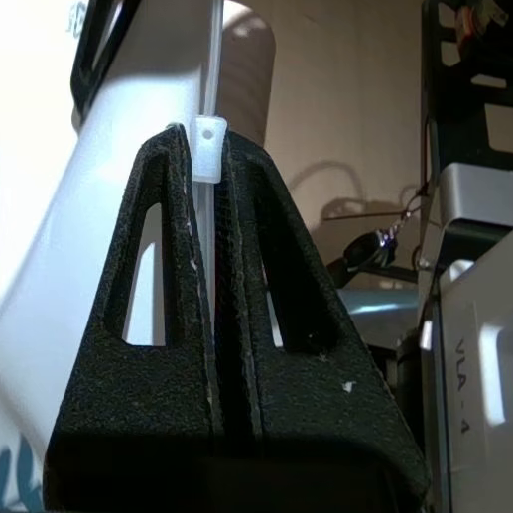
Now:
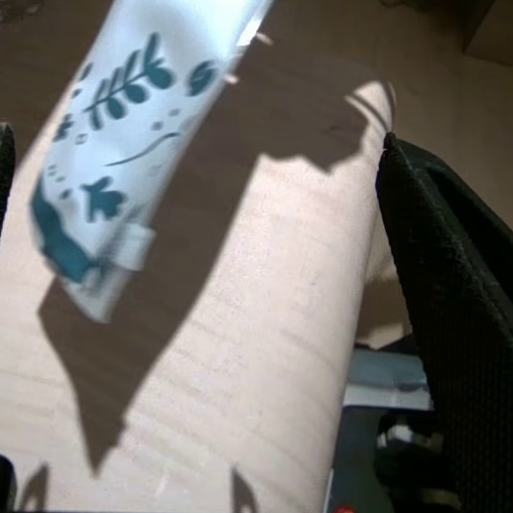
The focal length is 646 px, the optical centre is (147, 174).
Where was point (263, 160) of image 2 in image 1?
hidden
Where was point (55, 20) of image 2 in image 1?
out of view
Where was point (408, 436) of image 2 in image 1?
hidden
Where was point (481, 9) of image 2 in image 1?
out of view
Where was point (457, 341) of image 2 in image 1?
on the gripper
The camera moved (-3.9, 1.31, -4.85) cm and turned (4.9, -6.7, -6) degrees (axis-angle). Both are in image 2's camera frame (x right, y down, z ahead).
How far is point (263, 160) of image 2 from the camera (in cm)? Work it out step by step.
Match in image 1: hidden, so can't triangulate
Depth by eye ~ 39.3 cm
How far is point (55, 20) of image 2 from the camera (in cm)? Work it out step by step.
Match in image 1: out of view, so can't triangulate
Depth by eye ~ 45.8 cm
